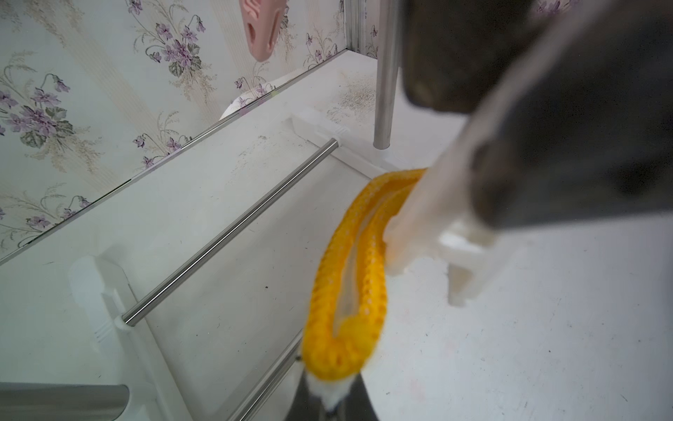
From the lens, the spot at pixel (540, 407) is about 0.207m away.
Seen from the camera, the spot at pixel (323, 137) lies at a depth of 0.402m.
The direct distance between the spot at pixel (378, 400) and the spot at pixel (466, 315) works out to 0.122m.
